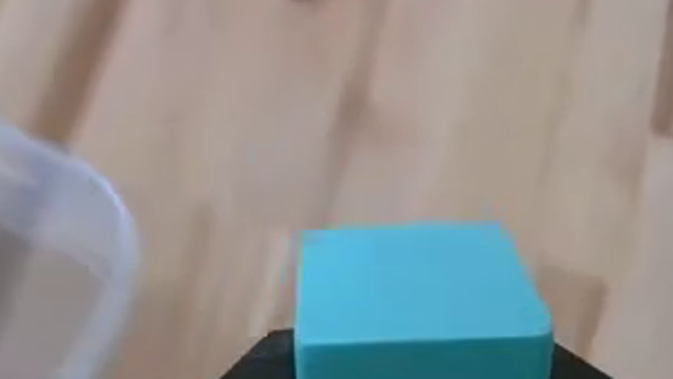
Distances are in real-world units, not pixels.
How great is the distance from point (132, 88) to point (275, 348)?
201 mm

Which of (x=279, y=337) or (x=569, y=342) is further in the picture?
(x=569, y=342)

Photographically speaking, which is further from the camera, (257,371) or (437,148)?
(437,148)

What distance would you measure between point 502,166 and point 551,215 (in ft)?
0.093

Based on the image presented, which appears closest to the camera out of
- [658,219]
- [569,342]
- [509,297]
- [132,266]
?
[509,297]

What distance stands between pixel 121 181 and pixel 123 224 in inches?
0.63

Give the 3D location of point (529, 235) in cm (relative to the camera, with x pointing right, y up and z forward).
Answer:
(7.8, -1.9, 28.9)

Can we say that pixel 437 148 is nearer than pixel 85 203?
No

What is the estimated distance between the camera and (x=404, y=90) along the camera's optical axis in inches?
11.72

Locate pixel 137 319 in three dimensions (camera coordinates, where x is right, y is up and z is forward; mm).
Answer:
(-70, -46, 251)

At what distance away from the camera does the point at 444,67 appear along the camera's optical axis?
304 millimetres

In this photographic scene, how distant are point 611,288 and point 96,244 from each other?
0.659 ft

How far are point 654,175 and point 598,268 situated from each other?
0.170 feet

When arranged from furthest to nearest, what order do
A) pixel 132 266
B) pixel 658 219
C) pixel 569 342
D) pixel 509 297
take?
pixel 658 219 > pixel 569 342 > pixel 132 266 > pixel 509 297

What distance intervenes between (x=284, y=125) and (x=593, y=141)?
0.433ft

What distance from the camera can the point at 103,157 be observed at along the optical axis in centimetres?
26.6

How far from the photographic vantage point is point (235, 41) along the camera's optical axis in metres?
0.290

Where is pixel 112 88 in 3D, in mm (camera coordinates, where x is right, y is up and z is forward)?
(-84, 37, 274)

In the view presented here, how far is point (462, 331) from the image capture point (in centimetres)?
8.1

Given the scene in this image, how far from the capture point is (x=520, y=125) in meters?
0.303

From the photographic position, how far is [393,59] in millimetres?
301

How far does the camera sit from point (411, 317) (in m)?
0.083

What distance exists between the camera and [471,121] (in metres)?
0.299
